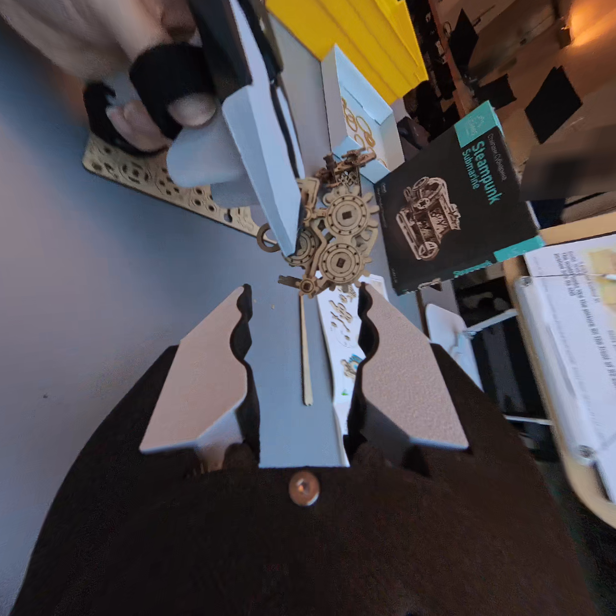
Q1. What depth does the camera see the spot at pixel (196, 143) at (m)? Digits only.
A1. 0.120

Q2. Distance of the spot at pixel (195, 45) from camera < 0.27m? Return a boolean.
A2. true

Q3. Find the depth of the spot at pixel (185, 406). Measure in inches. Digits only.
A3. 2.8

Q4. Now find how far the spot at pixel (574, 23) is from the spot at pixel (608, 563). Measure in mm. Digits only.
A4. 7823

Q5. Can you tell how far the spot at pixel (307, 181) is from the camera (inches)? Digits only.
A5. 5.0

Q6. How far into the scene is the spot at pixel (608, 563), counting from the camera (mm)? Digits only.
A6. 3114

